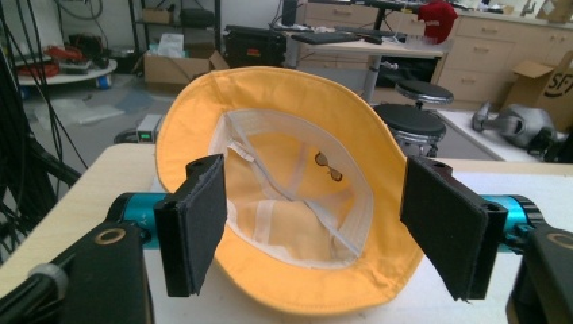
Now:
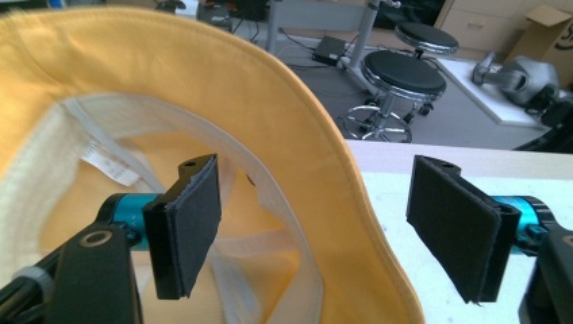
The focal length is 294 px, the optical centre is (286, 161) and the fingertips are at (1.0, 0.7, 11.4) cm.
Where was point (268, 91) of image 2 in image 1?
[337, 101]
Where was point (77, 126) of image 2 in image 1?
[230, 126]
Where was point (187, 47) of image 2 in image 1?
[292, 83]
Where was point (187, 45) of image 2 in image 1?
[292, 82]
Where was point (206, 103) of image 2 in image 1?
[302, 109]
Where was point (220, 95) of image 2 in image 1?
[310, 104]
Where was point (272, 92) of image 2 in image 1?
[339, 101]
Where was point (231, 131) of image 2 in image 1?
[316, 123]
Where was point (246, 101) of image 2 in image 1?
[325, 107]
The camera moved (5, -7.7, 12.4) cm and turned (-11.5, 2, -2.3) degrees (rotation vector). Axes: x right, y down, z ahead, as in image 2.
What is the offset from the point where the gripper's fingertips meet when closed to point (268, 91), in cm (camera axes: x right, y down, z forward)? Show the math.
Same point in image 1: (337, 101)
Lens distortion: small
With the camera's turn undone = (337, 101) rotated by (11.5, -2, 2.3) degrees = (333, 39)
Parallax in x = 333 - 268 = 65 px
Pixels from centre = 333 - 286 = 47 px
Depth = (focal length * move right - pixels from centre * move ahead) / parallax = (294 * 5 - 47 * 12.4) / 65 = (1470 - 582.8) / 65 = 887.2 / 65 = 13.6 cm
Right of the camera = (x - centre x) * depth / focal length = (268 - 286) * 13.6 / 294 = -0.8 cm
Down from the camera = (y - centre y) * depth / focal length = (91 - 161) * 13.6 / 294 = -3.2 cm
Offset = (right, down, depth) - fingertips = (-0.8, -3.2, 13.6) - (1.0, 0.7, 11.4) = (-1.8, -3.9, 2.2) cm
Would closing now pinch that exact spot? no
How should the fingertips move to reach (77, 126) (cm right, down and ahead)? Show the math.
Same point in image 1: (230, 126)
Lens distortion: small
With the camera's turn undone = (230, 126) rotated by (11.5, -2, 2.3) degrees = (219, 61)
Parallax in x = 219 - 77 = 142 px
Pixels from centre = 219 - 286 = -67 px
Depth = (focal length * move right - pixels from centre * move ahead) / parallax = (294 * 5 - (-67) * 12.4) / 142 = (1470 - (-830.8)) / 142 = 2300.8 / 142 = 16.2 cm
Right of the camera = (x - centre x) * depth / focal length = (77 - 286) * 16.2 / 294 = -11.5 cm
Down from the camera = (y - centre y) * depth / focal length = (126 - 161) * 16.2 / 294 = -1.9 cm
Offset = (right, down, depth) - fingertips = (-11.5, -1.9, 16.2) - (1.0, 0.7, 11.4) = (-12.5, -2.6, 4.8) cm
Would closing now pinch that exact spot? no
